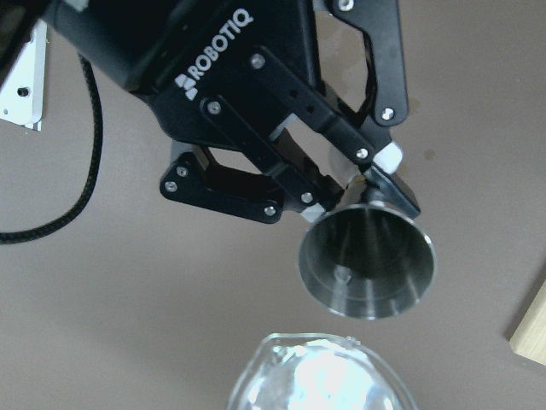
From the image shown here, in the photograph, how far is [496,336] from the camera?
0.37 metres

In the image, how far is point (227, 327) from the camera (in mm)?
463

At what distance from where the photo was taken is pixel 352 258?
0.17 meters

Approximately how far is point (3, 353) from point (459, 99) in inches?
27.37

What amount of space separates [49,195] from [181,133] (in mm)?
407

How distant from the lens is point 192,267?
458 millimetres

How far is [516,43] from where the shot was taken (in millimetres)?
315

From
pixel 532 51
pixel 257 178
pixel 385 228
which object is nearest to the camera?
pixel 385 228

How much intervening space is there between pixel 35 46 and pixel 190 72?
38.4 cm

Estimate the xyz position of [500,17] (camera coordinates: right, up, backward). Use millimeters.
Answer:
(181, 149, -315)

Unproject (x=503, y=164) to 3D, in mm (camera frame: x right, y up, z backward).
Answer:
(197, 34, -338)

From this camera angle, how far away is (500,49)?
12.59 inches

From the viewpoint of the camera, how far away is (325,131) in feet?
0.52

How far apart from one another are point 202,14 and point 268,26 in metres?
0.02

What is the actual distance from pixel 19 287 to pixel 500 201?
603 mm

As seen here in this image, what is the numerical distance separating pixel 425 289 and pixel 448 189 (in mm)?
248

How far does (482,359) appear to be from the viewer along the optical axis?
1.254 feet

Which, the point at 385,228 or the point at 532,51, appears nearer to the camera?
the point at 385,228

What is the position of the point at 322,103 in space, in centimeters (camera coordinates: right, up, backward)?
(1.9, 3.8, -15.1)

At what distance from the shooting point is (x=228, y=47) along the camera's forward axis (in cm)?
14.7

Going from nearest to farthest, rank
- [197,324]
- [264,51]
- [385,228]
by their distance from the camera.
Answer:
[264,51], [385,228], [197,324]

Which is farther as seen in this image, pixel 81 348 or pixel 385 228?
pixel 81 348
